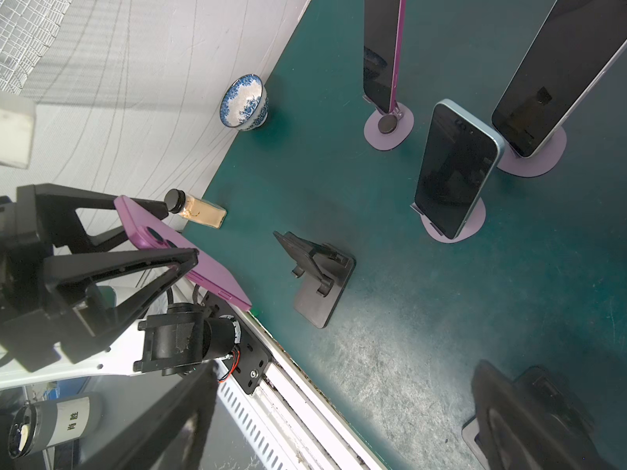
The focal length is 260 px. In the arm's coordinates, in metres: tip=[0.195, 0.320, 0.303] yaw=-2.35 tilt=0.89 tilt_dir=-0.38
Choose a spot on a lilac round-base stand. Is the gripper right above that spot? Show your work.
Lilac round-base stand: pixel (531, 167)
Spot straight below the gripper: (439, 343)
Gap right in the image ≈ 0.137 m
Gap up in the image ≈ 0.206 m
Image right, in the arm's axes = (cos(yaw), sin(yaw)) = (cos(-2.35), sin(-2.35)) = (-0.703, -0.711)
Image up, in the arm's axes = (-sin(yaw), cos(yaw)) = (0.711, -0.703)
Move = gap right · image right + gap up · image up = 0.137 · (-0.703, -0.711) + 0.206 · (0.711, -0.703) = (0.050, -0.242) m
Target = tip + move = (0.195, 0.320) + (0.050, -0.242) = (0.245, 0.078) m
Distance to move = √(0.050² + (-0.242)²) = 0.247 m
Lined up (within 0.02 m)? 0.247 ≥ 0.02, so no
